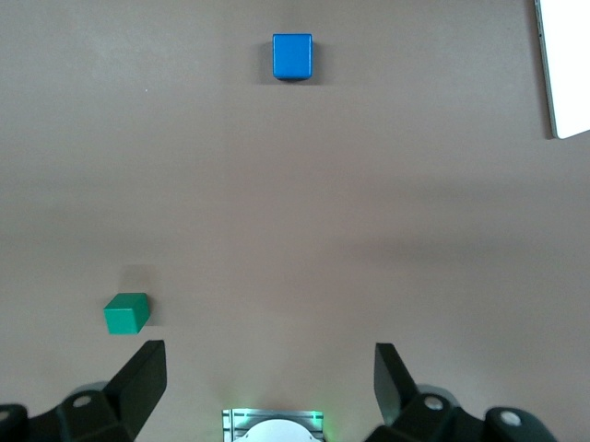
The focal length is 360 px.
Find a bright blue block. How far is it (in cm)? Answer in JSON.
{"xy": [291, 48], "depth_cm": 44.0}
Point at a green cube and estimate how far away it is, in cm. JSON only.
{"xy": [127, 310], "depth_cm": 56.4}
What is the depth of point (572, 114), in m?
0.51
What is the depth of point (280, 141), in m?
0.53
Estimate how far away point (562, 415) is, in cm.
69.3
